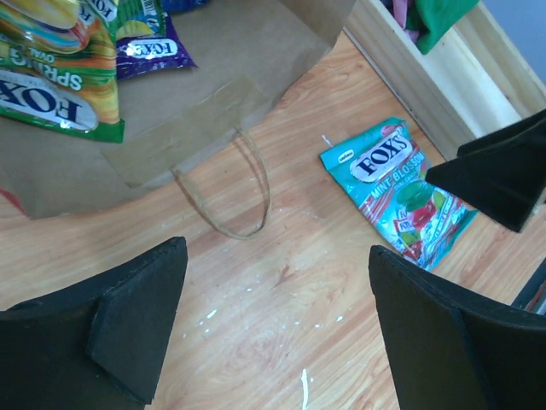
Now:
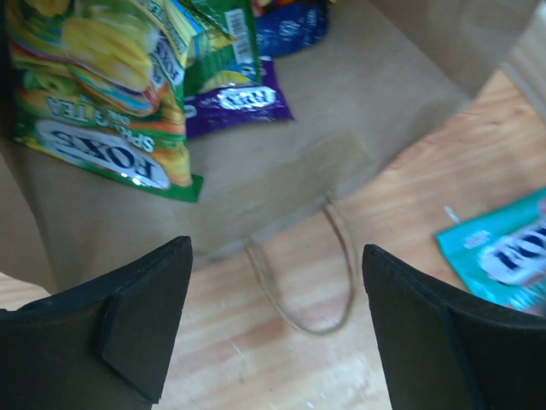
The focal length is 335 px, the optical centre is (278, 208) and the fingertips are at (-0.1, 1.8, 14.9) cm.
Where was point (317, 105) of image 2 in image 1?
[214, 56]
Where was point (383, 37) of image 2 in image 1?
[261, 0]
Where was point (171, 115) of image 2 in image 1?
[103, 51]
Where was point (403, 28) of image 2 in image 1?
out of view
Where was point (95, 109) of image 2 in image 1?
[11, 48]
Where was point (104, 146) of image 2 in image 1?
[20, 88]
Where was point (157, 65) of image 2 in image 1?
[85, 3]
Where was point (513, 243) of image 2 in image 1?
[369, 156]
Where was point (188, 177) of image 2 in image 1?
[117, 114]
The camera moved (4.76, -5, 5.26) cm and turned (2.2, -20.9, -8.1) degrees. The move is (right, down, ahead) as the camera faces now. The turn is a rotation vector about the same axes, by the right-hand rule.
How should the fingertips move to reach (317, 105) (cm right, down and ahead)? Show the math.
Match in image 1: (214, 56)
Lens distortion: small
With the camera's turn undone = (214, 56) rotated by (-2.2, 20.9, 8.1) degrees = (358, 71)
Shift in x = 358 - 317 = 41 px
Pixels from centre = 358 - 278 = 80 px
Depth = (focal length * move right - pixels from centre * move ahead) / shift = (335 * 4.76 - 80 * 5.26) / 41 = (1594.6 - 420.8) / 41 = 1173.8 / 41 = 28.6 cm
Right of the camera = (x - centre x) * depth / focal length = (317 - 278) * 28.6 / 335 = 3.3 cm
Down from the camera = (y - centre y) * depth / focal length = (105 - 208) * 28.6 / 335 = -8.8 cm
From the fingertips = (right, down, depth) - fingertips = (3.3, -8.8, 28.6) - (-0.1, 1.8, 14.9) = (3.4, -10.6, 13.7) cm
Would the fingertips close on that exact spot? no
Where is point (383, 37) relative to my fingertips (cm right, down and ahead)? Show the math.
Match in image 1: (261, 0)
Lens distortion: small
With the camera's turn undone = (261, 0) rotated by (-2.2, 20.9, 8.1) degrees = (416, 13)
Shift in x = 416 - 383 = 33 px
Pixels from centre = 416 - 278 = 138 px
Depth = (focal length * move right - pixels from centre * move ahead) / shift = (335 * 4.76 - 138 * 5.26) / 33 = (1594.6 - 725.88) / 33 = 868.72 / 33 = 26.3 cm
Right of the camera: about 8.3 cm
Down from the camera: about -13.6 cm
From the fingertips = (right, down, depth) - fingertips = (8.3, -13.6, 26.3) - (-0.1, 1.8, 14.9) = (8.4, -15.4, 11.4) cm
Would the fingertips close on that exact spot? no
